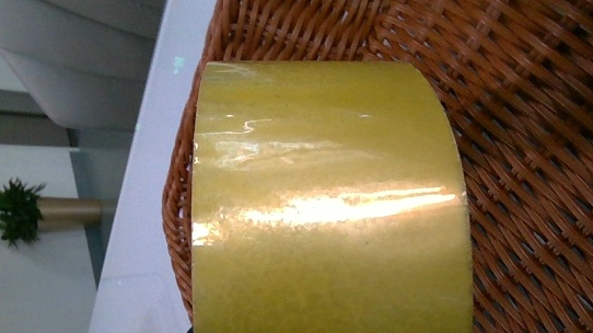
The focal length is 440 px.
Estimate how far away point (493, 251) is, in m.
0.146
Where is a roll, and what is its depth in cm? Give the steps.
Position in the image: (330, 243)
Edges: (193, 270), (471, 263)
Span in the image = sqrt((471 - 193)^2 + (270 - 263)^2) = 278 px
True span: about 4.7 cm
Depth = focal length * true span / span in the image = 440 * 4.7 / 278 = 7.4 cm
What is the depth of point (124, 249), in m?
0.576
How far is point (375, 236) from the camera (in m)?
0.073
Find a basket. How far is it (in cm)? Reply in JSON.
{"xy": [525, 46], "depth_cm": 13.3}
